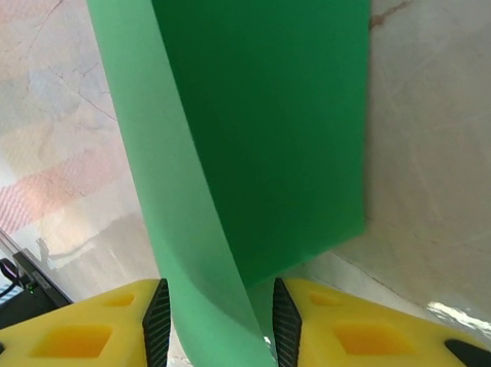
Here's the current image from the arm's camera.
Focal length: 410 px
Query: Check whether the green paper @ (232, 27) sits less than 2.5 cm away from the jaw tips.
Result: Nope
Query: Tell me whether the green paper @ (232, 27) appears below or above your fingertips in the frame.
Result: Above
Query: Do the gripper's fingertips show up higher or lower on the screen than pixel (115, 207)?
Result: Lower
